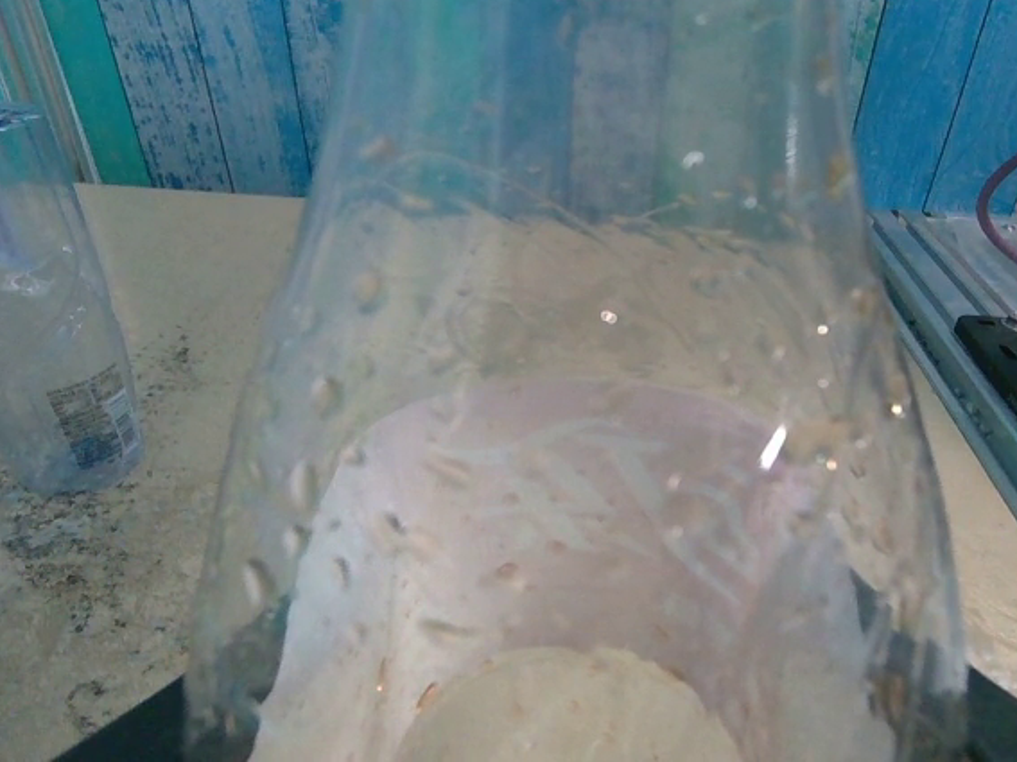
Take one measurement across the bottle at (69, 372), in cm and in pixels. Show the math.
Real span ≈ 13.3 cm
Endpoints: (69, 178), (69, 492)
Span in the image = 492 - 178 = 314 px
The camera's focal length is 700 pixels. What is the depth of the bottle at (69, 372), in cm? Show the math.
Depth = focal length · real span / span in the image = 700 · 13.3 / 314 = 29.6 cm
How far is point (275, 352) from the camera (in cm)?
38.2
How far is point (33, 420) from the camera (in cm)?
27.5
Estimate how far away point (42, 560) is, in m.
0.271
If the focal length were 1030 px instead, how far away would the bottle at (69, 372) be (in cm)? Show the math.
Depth = focal length · real span / span in the image = 1030 · 13.3 / 314 = 43.6 cm
